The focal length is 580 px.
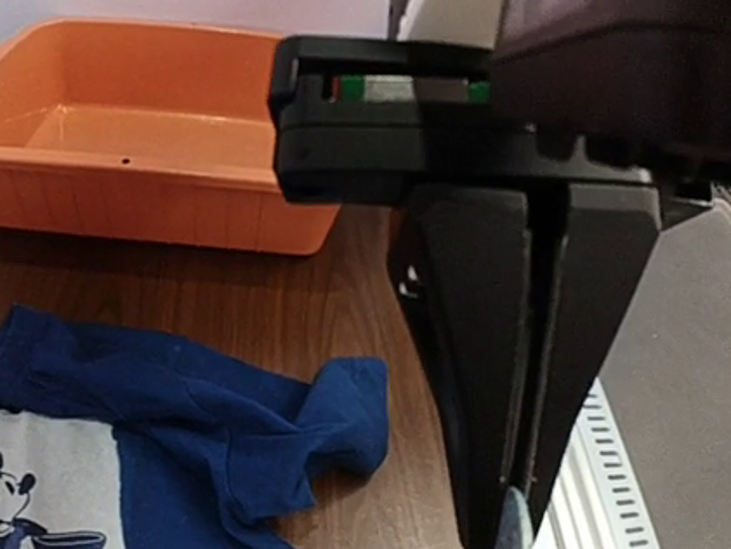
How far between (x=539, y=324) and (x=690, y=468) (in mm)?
425

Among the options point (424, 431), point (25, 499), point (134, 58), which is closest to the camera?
point (25, 499)

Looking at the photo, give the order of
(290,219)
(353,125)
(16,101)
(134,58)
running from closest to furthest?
(353,125), (290,219), (16,101), (134,58)

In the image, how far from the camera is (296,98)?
10.2 centimetres

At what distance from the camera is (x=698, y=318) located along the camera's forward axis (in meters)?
0.568

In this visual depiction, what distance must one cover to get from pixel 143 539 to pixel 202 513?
0.132ft

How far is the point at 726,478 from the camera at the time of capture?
417 millimetres

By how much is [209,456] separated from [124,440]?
0.075m

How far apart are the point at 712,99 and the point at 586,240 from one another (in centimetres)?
7.4

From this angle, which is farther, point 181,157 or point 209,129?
point 209,129

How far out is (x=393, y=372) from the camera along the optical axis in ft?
1.443

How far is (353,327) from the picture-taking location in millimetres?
466

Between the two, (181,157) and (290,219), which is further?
(181,157)

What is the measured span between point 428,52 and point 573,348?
6.1 cm

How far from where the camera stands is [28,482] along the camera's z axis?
1.006 ft

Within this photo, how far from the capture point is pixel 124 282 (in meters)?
0.449

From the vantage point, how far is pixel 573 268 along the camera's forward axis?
0.329 ft

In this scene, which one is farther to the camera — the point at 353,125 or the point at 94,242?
the point at 94,242

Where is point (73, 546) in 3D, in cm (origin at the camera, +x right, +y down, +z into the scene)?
(-17.4, 15.8, 29.1)

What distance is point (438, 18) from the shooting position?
0.096m

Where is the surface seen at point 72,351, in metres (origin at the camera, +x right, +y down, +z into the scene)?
(-0.200, 0.051, 0.362)

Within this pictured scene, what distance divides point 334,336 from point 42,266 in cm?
25.3

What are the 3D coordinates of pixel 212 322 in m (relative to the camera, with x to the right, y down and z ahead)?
(-0.118, 0.036, 0.439)
